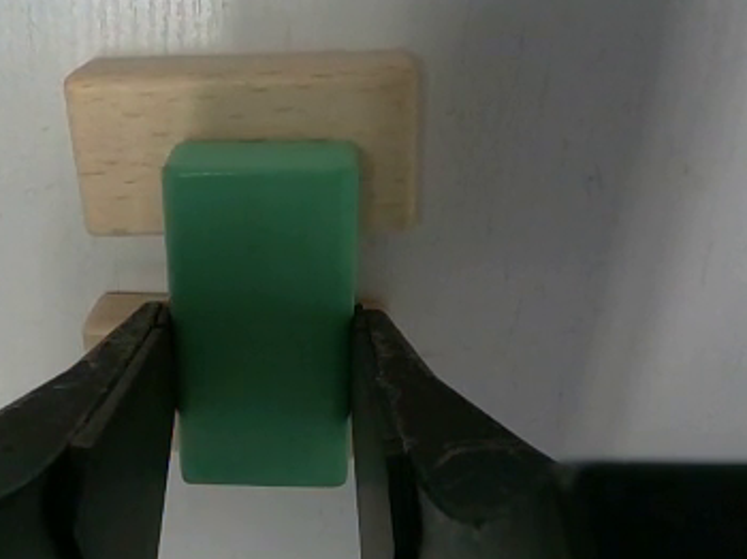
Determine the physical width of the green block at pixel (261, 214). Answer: ~3 centimeters
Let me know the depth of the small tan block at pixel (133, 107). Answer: ~14 centimeters
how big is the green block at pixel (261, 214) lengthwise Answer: ~6 centimeters
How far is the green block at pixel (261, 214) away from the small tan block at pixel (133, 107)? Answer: ~3 centimeters
